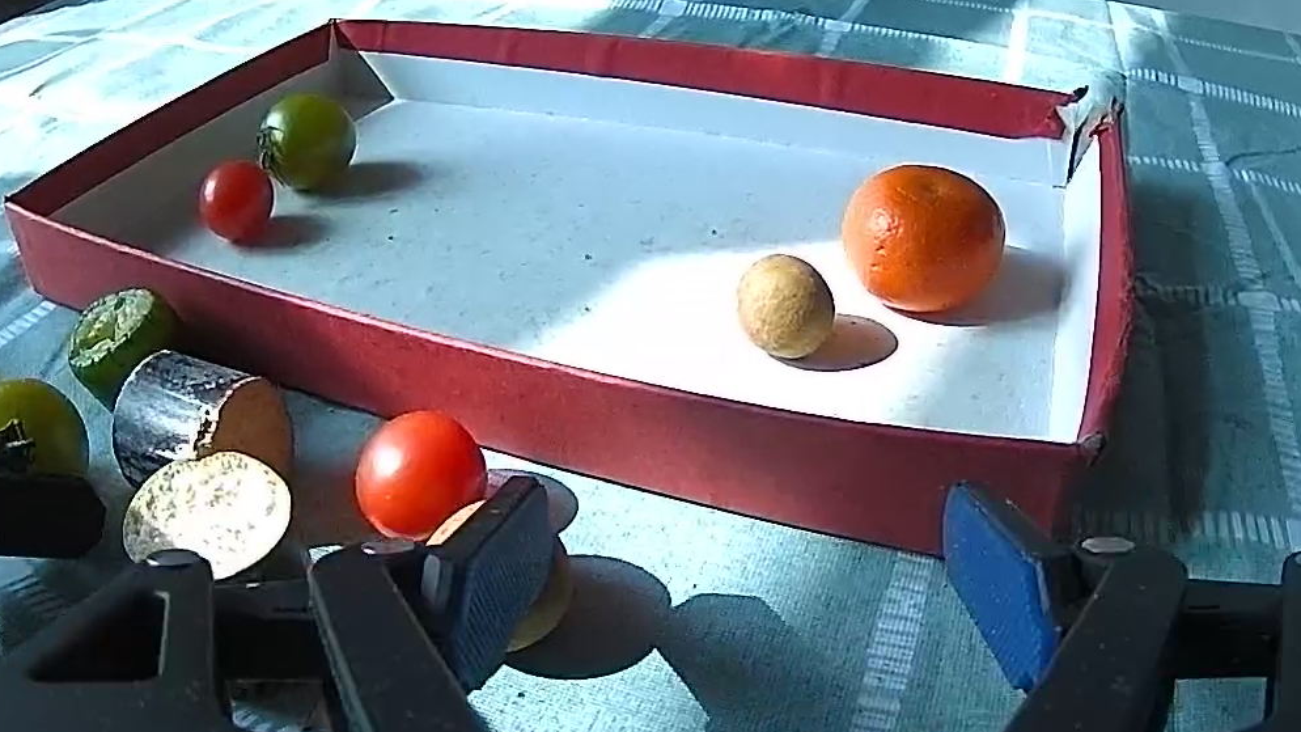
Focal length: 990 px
Prompt: Tell me: the green fruit @ column 304, row 138 or the shallow red cardboard tray @ column 776, row 462, which is nearer the camera?
Response: the shallow red cardboard tray

Prompt: how far is the shallow red-rimmed tray @ column 545, row 220 from the shallow red cardboard tray @ column 776, row 462 in real life
A rough figure will do.
Response: 0.15 metres

Prompt: Please check if the small brown round fruit @ column 784, row 303's width goes beyond 0.04 metres.
Response: no

Prompt: Determine whether the small brown round fruit @ column 784, row 303 or the shallow red-rimmed tray @ column 545, row 220 is closer to the camera.
Response: the small brown round fruit

